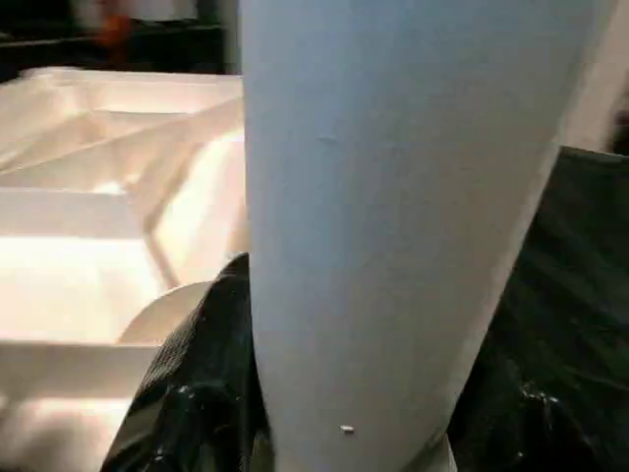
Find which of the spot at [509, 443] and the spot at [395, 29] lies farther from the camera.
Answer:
The spot at [509, 443]
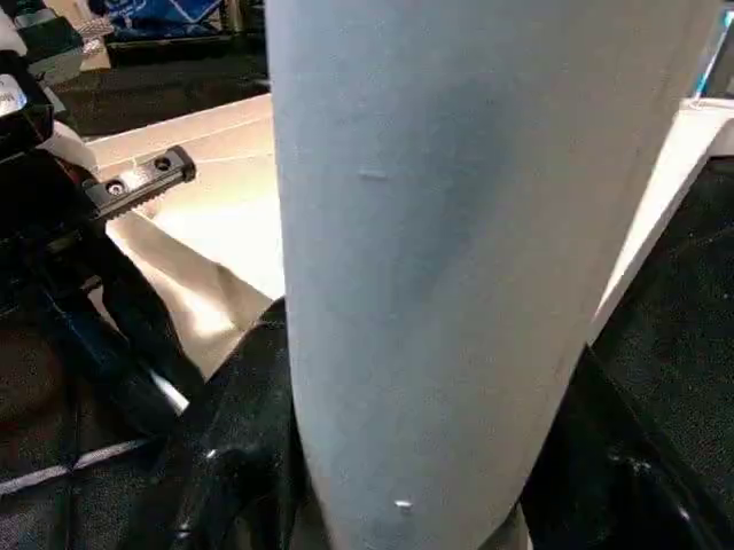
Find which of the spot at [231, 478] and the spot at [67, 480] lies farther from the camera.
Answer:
The spot at [67, 480]
